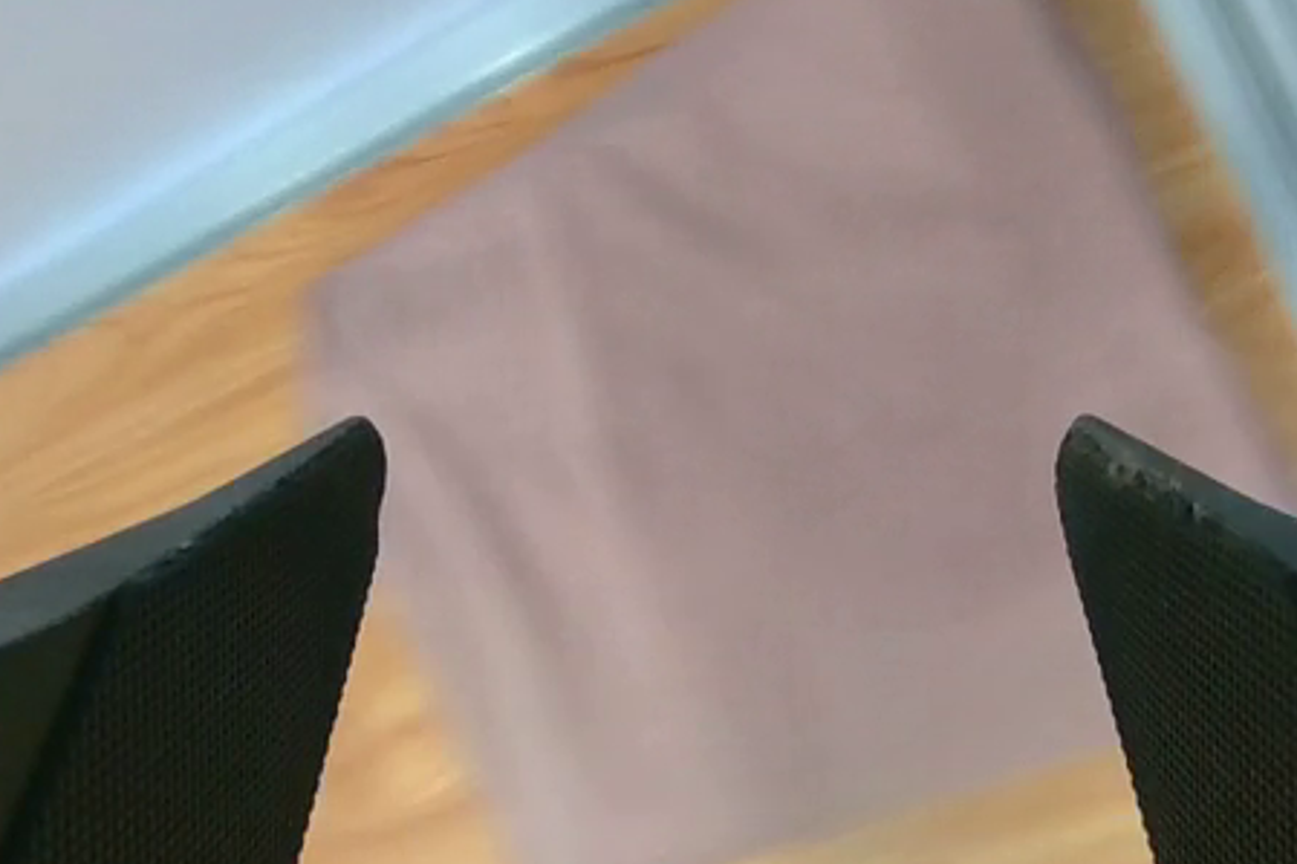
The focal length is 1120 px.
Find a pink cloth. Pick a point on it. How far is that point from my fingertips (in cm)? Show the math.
Where the fingertips would meet: at (721, 454), depth ≈ 14.9 cm
Pink cloth: at (726, 379), depth ≈ 33.7 cm
Ahead = object depth - fingertip depth = 33.7 - 14.9 = 18.8 cm
Right of the fingertips ≈ 0.0 cm
Down from the fingertips ≈ 0.3 cm
Distance = √(ahead² + right² + down²) = √(18.8² + 0.0² + 0.3²) = 18.8 cm
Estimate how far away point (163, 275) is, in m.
0.415
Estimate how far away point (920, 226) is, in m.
0.319
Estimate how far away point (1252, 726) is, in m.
0.096
